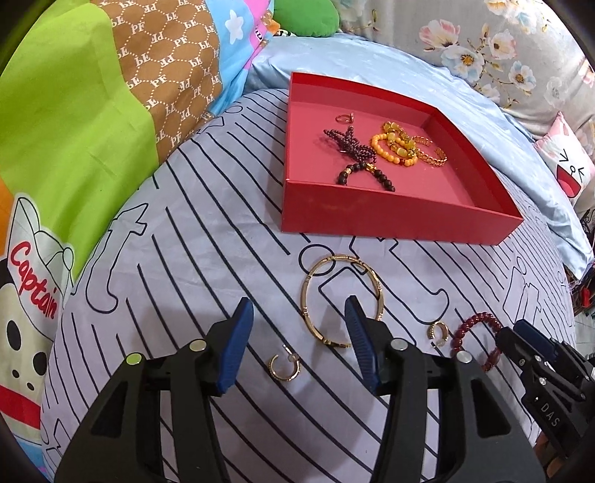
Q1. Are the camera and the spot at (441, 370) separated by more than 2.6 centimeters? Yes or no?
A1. Yes

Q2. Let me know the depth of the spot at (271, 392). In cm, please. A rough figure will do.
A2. I'd say 11 centimeters.

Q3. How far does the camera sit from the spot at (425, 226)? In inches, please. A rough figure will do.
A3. Close to 6 inches.

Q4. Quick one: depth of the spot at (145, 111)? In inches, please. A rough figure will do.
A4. 6 inches from the camera.

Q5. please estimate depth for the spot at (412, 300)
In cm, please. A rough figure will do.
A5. 15 centimeters.

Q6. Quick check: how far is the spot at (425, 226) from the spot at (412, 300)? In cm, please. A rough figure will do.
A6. Somewhere around 6 centimeters.

